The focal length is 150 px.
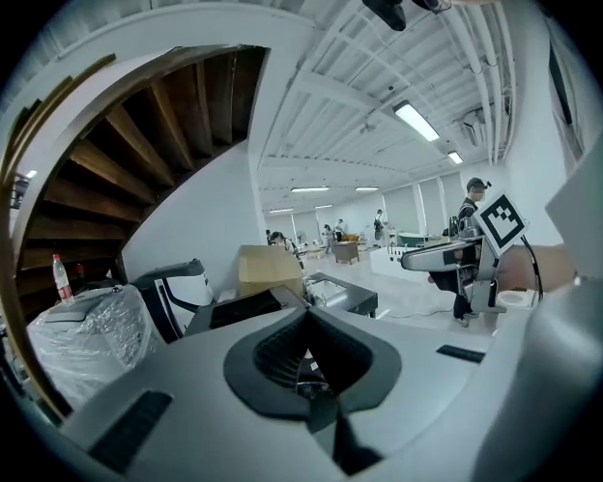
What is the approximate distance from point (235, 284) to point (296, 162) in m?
2.37

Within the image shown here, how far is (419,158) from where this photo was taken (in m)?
2.87

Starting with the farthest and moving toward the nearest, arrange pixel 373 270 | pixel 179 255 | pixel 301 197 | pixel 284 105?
pixel 301 197
pixel 373 270
pixel 179 255
pixel 284 105

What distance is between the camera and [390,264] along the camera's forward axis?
320.1cm

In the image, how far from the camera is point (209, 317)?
0.64 meters

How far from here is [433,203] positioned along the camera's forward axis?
4.12 meters

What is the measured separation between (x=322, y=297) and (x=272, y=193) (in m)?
4.08

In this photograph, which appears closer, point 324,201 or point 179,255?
point 179,255

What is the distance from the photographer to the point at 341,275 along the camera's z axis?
398.4cm

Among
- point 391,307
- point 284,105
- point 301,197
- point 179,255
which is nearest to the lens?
point 284,105

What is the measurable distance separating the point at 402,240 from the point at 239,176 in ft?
19.17

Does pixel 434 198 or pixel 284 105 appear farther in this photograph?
pixel 434 198

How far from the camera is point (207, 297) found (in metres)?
1.17

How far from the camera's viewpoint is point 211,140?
1.16 metres

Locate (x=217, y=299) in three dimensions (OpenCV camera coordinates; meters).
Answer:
(-0.983, 0.700, 1.519)

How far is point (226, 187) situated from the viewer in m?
1.58

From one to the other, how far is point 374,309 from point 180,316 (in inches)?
65.18

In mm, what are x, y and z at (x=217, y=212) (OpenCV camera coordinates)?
(-977, -325, 1550)

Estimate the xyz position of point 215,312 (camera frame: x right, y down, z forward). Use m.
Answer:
(-0.453, 0.382, 0.667)

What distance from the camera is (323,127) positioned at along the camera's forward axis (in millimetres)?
1752

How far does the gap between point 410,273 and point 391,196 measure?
378.4cm

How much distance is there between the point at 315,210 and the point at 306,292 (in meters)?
5.21

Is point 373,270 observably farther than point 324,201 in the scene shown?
No
